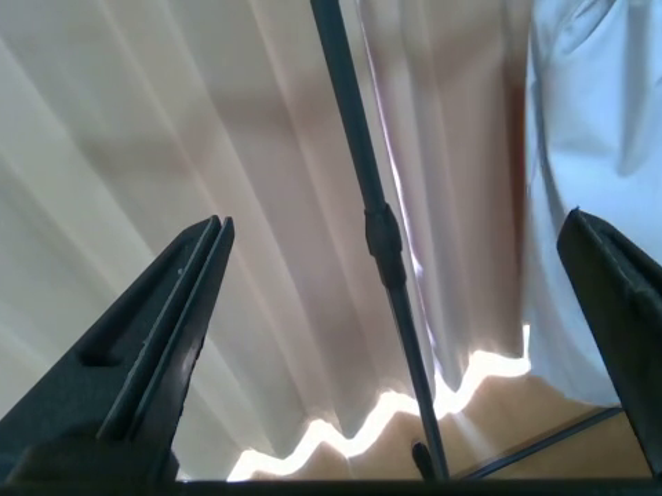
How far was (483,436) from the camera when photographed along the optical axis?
105.2cm

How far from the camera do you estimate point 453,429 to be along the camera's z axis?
1.079m

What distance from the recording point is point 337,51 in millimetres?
332

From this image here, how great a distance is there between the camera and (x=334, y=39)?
0.327 m
